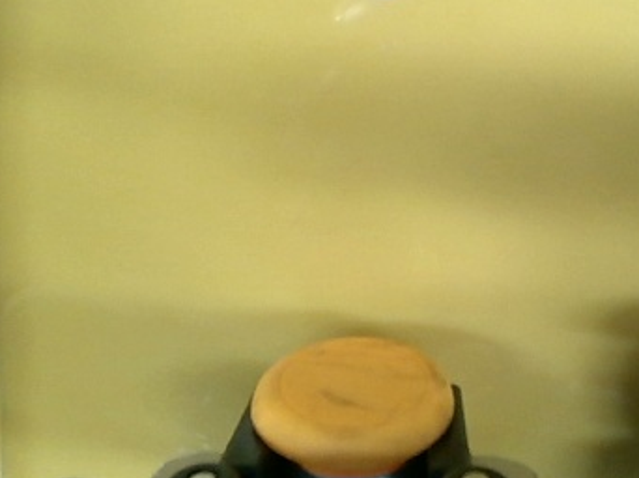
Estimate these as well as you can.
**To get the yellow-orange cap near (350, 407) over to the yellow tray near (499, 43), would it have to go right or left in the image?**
right

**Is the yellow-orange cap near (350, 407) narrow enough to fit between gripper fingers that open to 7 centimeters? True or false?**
true

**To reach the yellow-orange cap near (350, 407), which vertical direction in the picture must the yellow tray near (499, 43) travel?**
down

